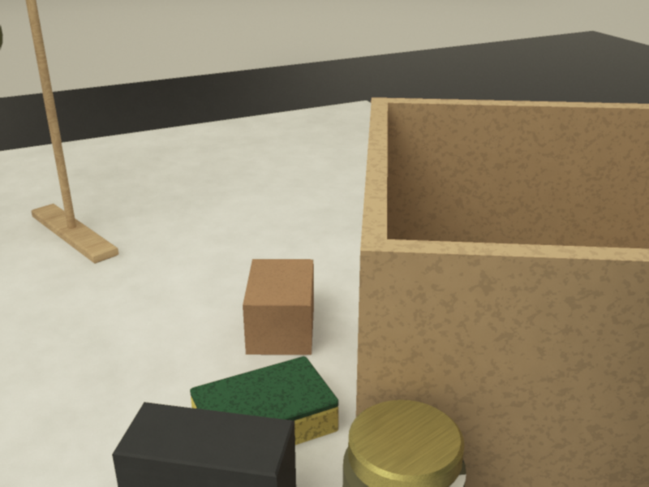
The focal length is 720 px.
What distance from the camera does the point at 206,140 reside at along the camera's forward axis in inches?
44.80

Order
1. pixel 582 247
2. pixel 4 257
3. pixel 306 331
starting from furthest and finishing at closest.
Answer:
pixel 4 257
pixel 306 331
pixel 582 247

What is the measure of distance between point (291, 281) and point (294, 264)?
1.23 inches

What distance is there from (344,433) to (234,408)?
0.088 meters

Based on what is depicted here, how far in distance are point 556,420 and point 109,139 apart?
92.3cm

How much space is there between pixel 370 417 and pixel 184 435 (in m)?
0.136

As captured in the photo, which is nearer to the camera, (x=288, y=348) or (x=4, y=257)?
(x=288, y=348)

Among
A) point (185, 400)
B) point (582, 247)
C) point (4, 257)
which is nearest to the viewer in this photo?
point (582, 247)

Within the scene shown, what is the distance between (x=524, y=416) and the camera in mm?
392

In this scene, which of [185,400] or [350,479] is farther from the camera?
[185,400]

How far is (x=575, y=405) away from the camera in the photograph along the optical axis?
0.386 m

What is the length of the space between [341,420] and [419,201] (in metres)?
0.190

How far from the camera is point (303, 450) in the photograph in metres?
0.538

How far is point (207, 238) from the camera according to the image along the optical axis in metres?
0.843

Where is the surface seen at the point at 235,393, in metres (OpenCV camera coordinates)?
(-0.067, 0.114, 0.549)

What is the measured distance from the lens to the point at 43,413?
575mm

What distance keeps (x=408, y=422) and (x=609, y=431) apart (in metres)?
0.114

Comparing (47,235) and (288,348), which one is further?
(47,235)

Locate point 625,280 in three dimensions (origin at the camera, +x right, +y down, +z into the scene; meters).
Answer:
(0.145, 0.018, 0.349)

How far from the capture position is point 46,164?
1049 millimetres

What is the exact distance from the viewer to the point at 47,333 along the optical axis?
673 mm

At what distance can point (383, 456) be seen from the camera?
0.351m

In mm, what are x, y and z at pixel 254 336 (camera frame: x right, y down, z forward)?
(-61, 81, 633)
